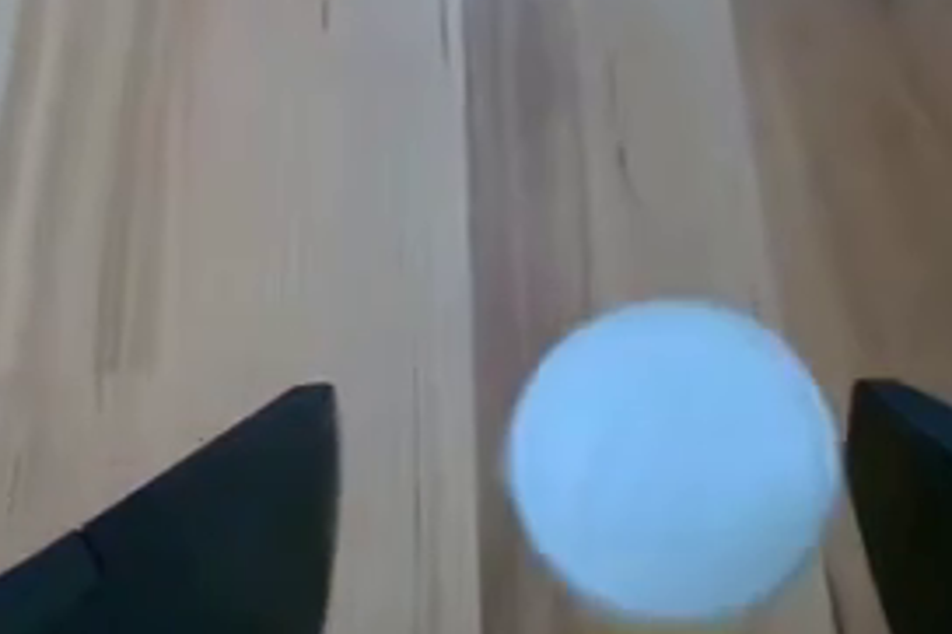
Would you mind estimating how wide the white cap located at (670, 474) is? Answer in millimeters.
Around 26 mm.
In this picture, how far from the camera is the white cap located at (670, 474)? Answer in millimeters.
Around 90 mm.
